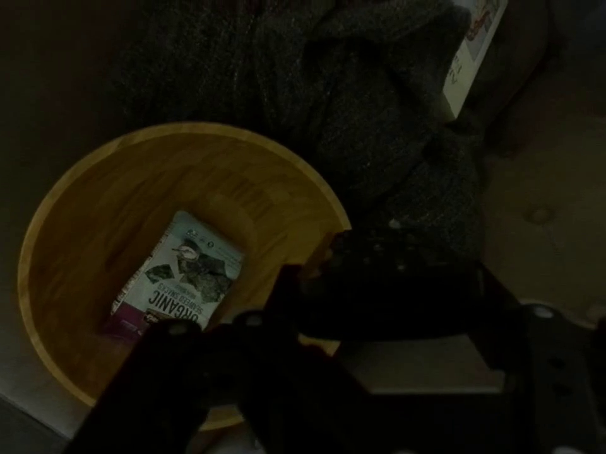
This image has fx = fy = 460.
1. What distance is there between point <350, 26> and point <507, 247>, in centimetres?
30.4 centimetres
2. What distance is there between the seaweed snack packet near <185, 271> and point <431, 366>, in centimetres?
26.6 centimetres
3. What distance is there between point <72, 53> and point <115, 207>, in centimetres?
16.5 centimetres
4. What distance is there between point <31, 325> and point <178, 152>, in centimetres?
18.6 centimetres
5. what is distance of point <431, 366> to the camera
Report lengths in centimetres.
46.9 centimetres
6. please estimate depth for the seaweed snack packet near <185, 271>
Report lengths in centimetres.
46.5 centimetres
